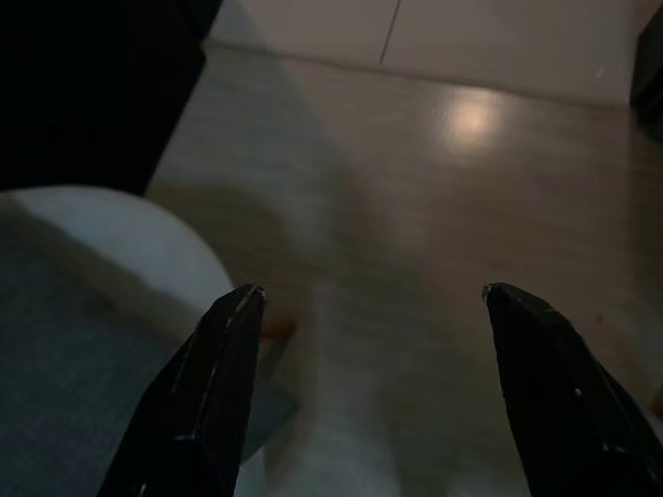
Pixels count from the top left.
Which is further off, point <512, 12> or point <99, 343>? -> point <512, 12>
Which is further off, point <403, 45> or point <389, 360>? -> point <403, 45>
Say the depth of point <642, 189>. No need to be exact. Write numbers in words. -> thirty-two inches
